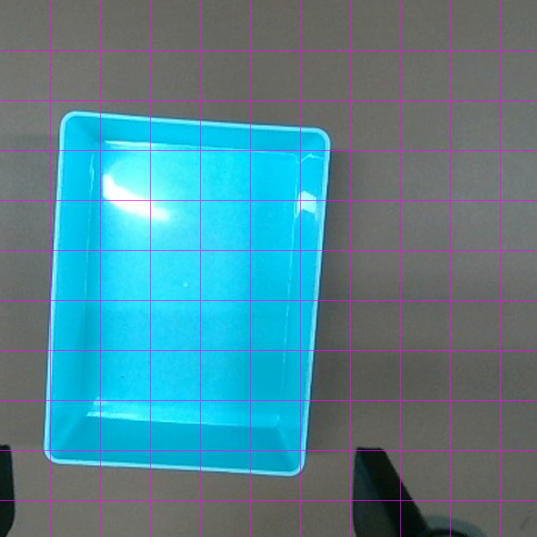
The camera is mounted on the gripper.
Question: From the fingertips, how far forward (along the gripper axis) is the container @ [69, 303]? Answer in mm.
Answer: around 403mm

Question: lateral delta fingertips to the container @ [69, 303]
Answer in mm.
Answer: left: 138mm

